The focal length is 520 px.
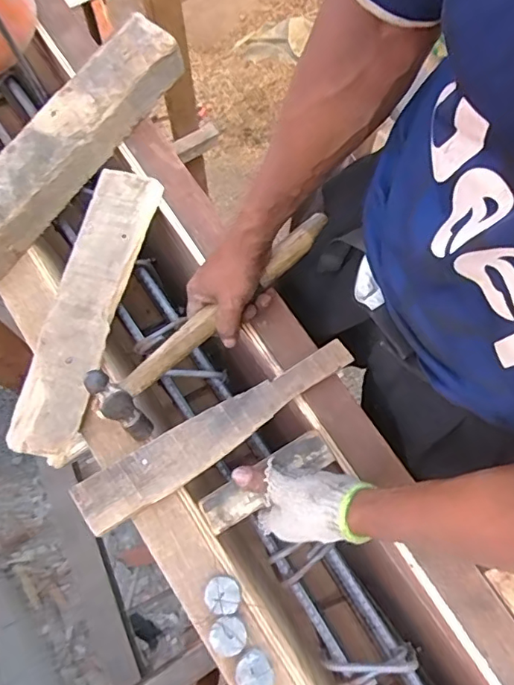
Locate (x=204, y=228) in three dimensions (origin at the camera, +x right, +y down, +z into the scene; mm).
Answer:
(-66, -142, 652)

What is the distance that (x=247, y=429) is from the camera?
569 mm

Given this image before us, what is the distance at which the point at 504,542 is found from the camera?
35.2 cm

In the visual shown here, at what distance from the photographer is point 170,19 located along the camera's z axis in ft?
3.455

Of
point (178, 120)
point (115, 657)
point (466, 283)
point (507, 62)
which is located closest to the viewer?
point (507, 62)

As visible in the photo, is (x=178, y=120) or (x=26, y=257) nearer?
(x=26, y=257)

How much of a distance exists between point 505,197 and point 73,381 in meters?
0.467

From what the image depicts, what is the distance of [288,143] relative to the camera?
0.446m

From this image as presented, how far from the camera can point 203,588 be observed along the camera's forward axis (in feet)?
1.781

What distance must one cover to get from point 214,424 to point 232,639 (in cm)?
21.2

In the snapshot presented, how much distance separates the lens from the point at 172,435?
1.863 ft

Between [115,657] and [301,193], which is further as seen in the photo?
[115,657]

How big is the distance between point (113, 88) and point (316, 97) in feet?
1.078

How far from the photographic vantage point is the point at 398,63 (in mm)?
399

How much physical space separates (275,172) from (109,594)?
173.9 cm

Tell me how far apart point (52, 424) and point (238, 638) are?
11.49 inches

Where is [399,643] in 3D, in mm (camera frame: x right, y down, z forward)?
(157, 332, 574)

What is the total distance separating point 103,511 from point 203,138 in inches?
44.67

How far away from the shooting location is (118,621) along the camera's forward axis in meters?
1.744

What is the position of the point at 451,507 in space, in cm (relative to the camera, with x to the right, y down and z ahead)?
(14.9, 12.7, 40.0)

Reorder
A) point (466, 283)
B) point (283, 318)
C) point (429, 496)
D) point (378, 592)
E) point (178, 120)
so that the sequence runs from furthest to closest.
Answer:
point (178, 120) → point (378, 592) → point (283, 318) → point (429, 496) → point (466, 283)

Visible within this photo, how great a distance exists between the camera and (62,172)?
0.621 m

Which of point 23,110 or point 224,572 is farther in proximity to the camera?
point 23,110
